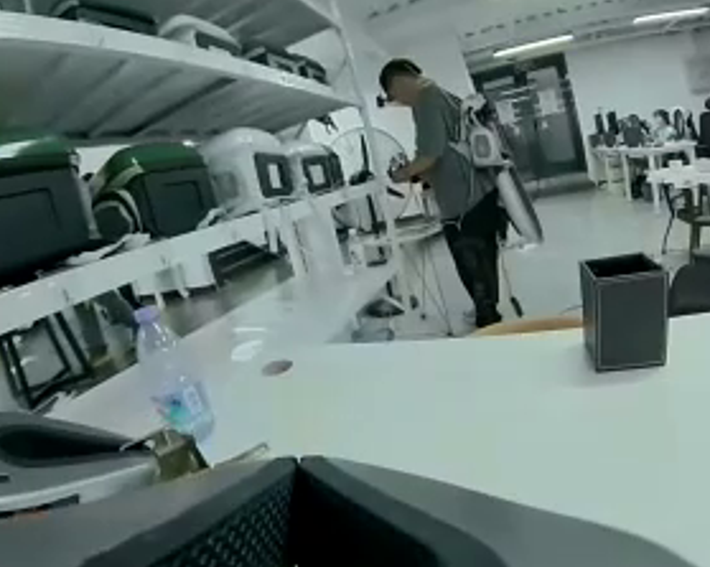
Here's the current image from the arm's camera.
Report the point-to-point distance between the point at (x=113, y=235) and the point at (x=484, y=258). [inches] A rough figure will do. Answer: 68in.
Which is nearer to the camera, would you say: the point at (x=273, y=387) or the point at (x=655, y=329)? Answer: The point at (x=655, y=329).
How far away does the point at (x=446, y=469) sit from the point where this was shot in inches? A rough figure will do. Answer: 14in.
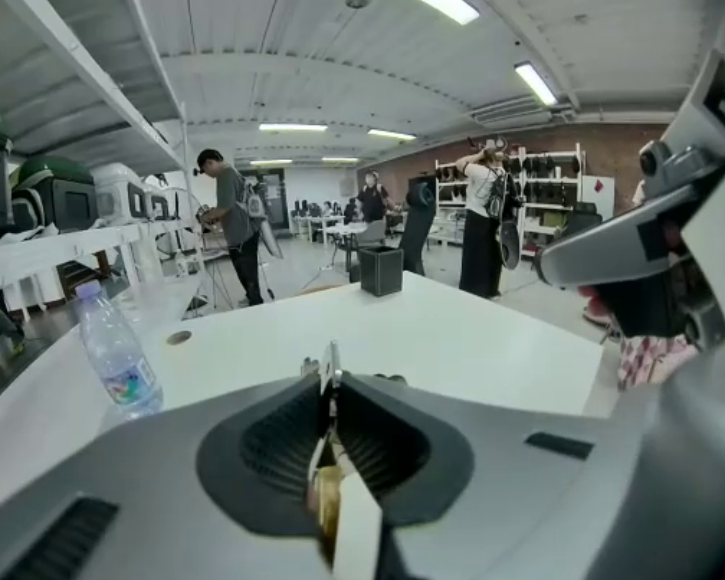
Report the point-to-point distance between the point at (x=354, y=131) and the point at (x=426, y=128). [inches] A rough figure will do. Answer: 67in.
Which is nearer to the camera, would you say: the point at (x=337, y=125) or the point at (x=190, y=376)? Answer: The point at (x=190, y=376).
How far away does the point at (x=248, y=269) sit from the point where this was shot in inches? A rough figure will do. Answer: 69in.
